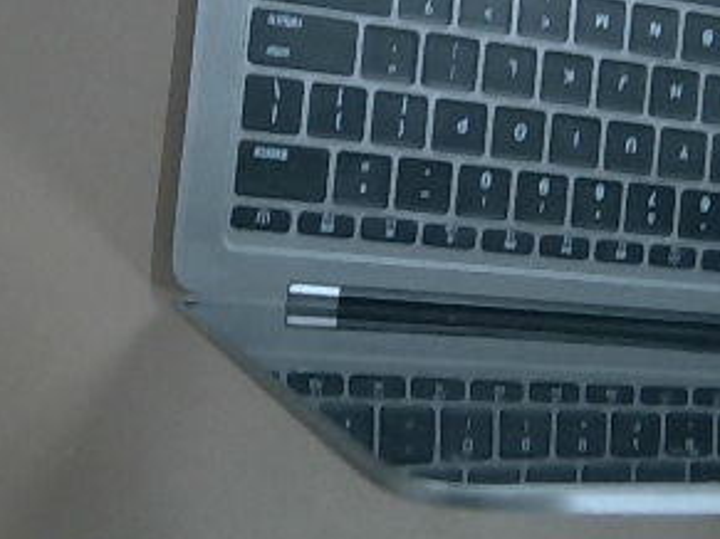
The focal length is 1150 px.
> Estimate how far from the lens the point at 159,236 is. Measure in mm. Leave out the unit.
334
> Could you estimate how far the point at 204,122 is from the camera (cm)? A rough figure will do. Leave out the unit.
32
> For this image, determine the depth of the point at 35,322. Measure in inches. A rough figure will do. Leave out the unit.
13
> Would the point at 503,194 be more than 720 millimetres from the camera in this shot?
nope
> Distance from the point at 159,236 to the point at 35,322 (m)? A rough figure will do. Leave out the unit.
0.04
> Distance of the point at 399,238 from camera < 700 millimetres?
yep
